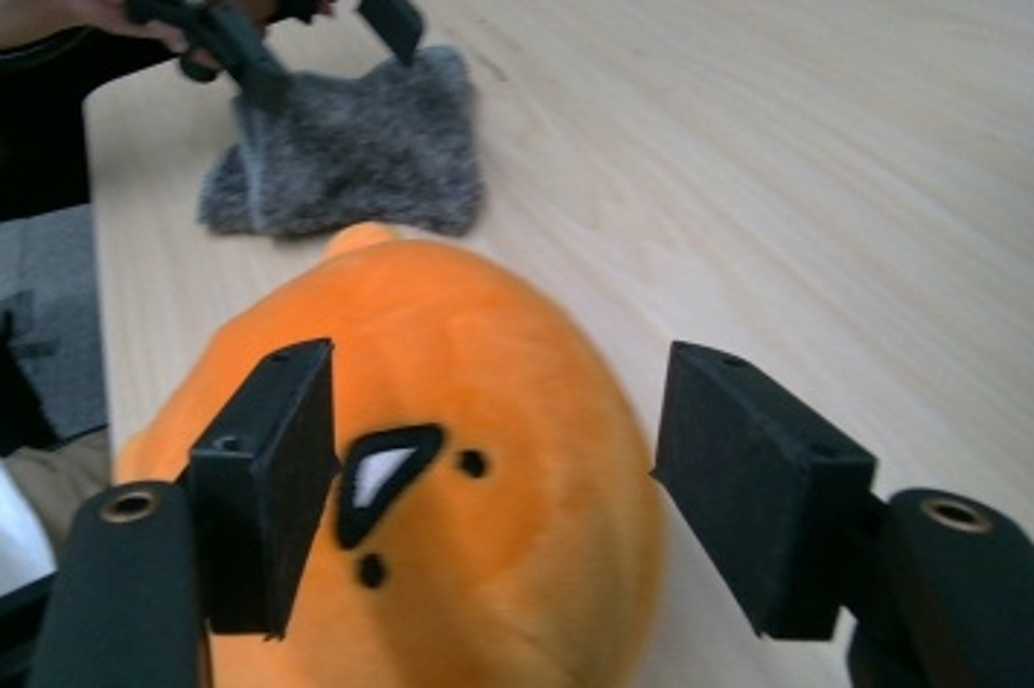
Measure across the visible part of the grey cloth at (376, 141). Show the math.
Actual size ≈ 12.1 cm
Endpoints: (243, 141), (473, 141)
Size in the image = 473 − 243 = 230 px
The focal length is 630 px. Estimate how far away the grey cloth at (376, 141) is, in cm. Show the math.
Depth = focal length × actual size ÷ size in the image = 630 × 12.1 ÷ 230 = 33.1 cm
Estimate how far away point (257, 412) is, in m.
0.077
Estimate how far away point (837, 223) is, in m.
0.278
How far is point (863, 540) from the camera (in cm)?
6.8
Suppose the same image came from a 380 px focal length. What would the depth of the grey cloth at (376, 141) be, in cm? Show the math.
Depth = focal length × actual size ÷ size in the image = 380 × 12.1 ÷ 230 = 20.0 cm
